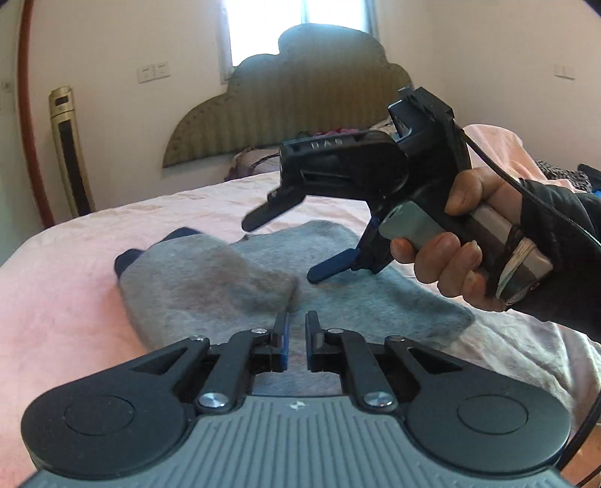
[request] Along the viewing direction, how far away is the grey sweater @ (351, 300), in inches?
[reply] 9.8 inches from the camera.
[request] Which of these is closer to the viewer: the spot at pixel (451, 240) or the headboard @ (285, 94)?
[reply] The spot at pixel (451, 240) is closer to the camera.
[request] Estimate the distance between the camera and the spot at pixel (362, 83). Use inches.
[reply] 62.4 inches.
